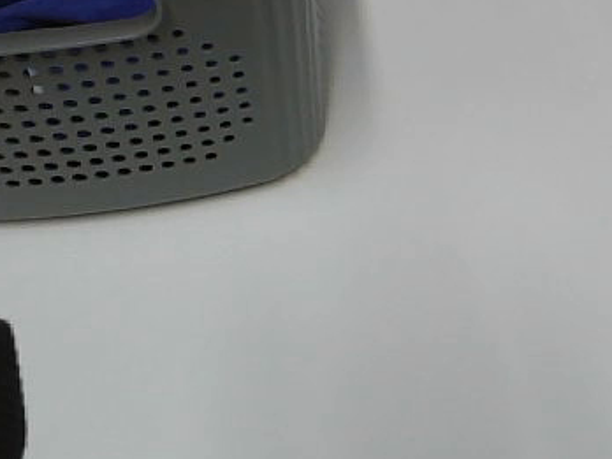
<question>How far is the spot at x=370, y=50 from where the picture was taken? Report lengths in mm. Format: JSON</question>
<answer>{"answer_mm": 510}</answer>
<question>How far is the spot at x=394, y=437 from where the picture was taken? Report lengths in mm. Format: JSON</question>
<answer>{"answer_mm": 375}</answer>
<question>How far is the spot at x=16, y=329 from where the picture was taken? Report lengths in mm. Format: JSON</question>
<answer>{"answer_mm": 426}</answer>
